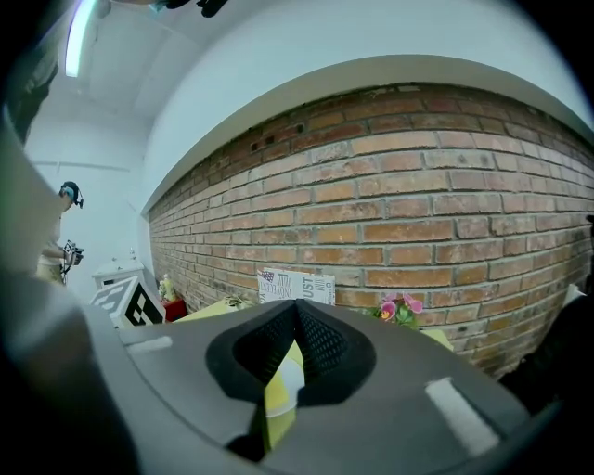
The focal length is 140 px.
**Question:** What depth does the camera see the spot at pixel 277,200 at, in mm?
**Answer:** 442 millimetres.

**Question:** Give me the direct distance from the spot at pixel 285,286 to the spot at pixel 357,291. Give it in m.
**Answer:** 0.202 metres.

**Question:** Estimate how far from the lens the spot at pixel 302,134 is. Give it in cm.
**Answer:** 38.8 centimetres.

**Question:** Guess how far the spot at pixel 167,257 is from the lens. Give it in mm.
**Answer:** 1041 millimetres.

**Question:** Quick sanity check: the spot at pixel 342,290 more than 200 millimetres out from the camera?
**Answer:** Yep.

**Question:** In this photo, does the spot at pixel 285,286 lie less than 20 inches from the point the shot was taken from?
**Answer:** Yep.

